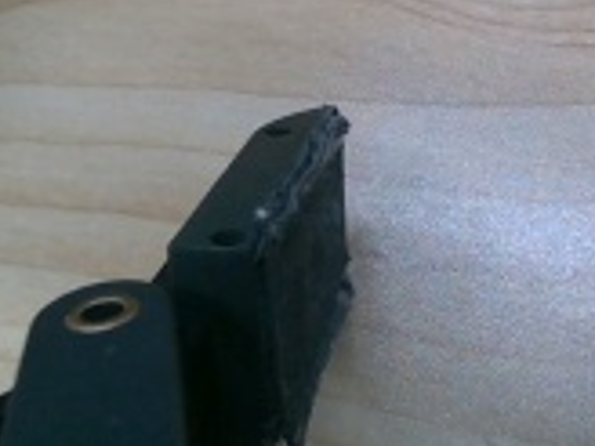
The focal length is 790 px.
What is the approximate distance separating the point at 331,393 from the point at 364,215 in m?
0.025

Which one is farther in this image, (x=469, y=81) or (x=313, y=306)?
(x=469, y=81)

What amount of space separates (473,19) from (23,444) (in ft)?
0.302

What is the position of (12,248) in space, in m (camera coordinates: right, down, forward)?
(-0.038, 0.003, 0.121)

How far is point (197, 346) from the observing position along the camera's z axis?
0.232 feet

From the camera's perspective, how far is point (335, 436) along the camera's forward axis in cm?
10.1

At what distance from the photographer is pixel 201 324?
2.76 inches

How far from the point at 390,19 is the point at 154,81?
1.49 inches

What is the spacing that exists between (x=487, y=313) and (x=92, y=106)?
0.068 metres

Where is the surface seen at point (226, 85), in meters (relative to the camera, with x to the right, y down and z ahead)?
(-0.010, -0.021, 0.126)

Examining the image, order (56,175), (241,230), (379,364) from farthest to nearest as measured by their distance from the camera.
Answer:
(56,175), (379,364), (241,230)

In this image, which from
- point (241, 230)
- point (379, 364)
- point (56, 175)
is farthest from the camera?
point (56, 175)

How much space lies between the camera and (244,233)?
68mm

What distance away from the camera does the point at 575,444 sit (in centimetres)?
9.5

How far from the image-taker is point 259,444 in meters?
0.073

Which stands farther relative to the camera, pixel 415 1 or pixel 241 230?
pixel 415 1

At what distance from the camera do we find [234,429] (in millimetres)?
73

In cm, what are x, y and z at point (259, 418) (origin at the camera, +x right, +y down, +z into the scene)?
(-0.3, 1.7, 7.2)

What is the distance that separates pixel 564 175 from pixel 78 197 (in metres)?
0.070

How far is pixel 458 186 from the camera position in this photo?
11.1cm

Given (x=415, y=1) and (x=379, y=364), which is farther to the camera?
(x=415, y=1)

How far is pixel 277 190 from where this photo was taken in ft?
0.238
